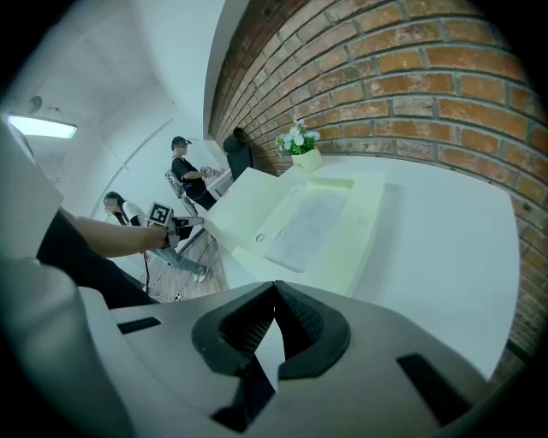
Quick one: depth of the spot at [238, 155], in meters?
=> It's 1.080 meters away.
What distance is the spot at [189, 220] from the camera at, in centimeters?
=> The spot at [189, 220] sits about 41.2 centimeters away.
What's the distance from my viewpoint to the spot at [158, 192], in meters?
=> Depth: 1.976 meters.
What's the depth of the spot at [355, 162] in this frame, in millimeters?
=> Somewhere near 397 millimeters.
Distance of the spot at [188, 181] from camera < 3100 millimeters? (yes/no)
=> Yes.
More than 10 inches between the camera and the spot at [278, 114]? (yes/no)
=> Yes.
